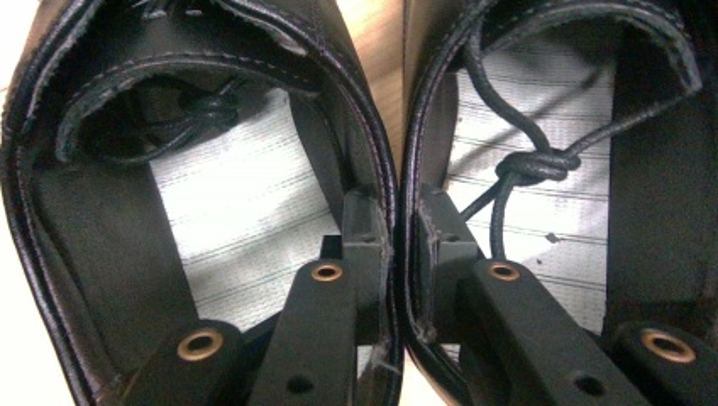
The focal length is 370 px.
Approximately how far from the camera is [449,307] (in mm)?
78

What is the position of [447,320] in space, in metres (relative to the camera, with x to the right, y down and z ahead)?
(0.019, 0.025, 0.078)

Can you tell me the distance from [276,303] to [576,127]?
6.26 inches

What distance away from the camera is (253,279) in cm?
16.1

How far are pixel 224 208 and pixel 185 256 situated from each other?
2.7cm

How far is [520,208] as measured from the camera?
0.172 metres

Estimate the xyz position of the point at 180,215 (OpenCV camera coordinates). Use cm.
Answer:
(-7.8, 0.6, 16.2)

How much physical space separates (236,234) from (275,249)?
0.018m

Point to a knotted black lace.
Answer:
(534, 164)

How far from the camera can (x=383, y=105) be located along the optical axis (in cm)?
17.6

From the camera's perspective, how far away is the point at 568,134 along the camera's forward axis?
0.169 m

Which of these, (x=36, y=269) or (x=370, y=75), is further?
(x=370, y=75)

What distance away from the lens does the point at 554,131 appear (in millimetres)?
170

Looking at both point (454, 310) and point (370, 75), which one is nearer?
point (454, 310)

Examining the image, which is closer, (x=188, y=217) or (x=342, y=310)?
(x=342, y=310)

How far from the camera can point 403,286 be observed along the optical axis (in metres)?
0.086

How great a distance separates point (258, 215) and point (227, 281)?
0.032m

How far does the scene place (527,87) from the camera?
0.173 metres
